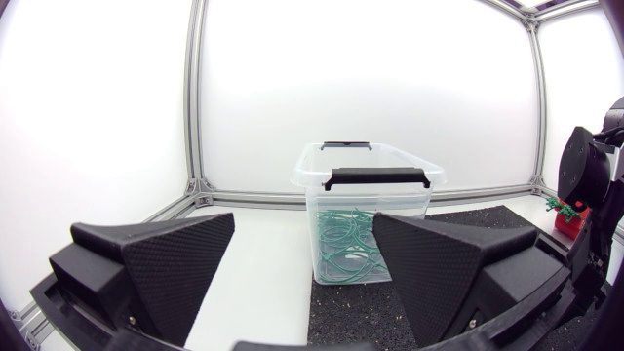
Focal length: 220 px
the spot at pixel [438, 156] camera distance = 59.6 cm
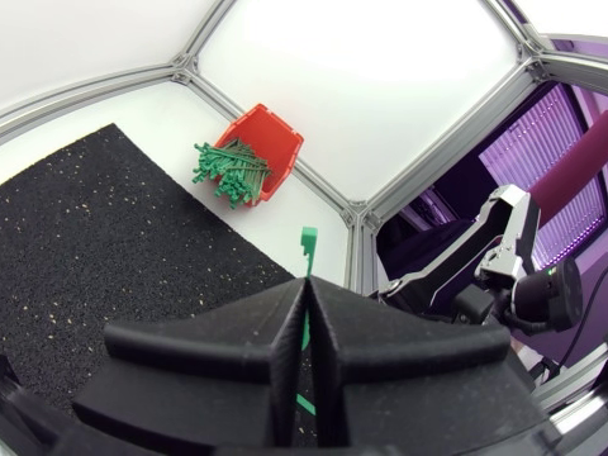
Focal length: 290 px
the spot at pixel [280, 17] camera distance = 60.3 cm
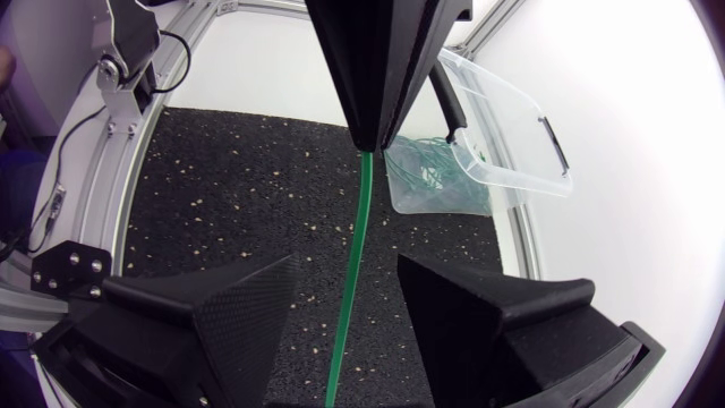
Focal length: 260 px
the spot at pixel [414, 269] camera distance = 9.6 cm
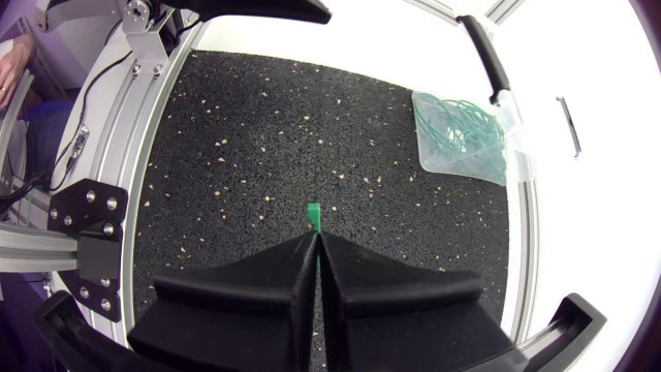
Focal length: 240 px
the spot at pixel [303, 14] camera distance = 11.9 cm
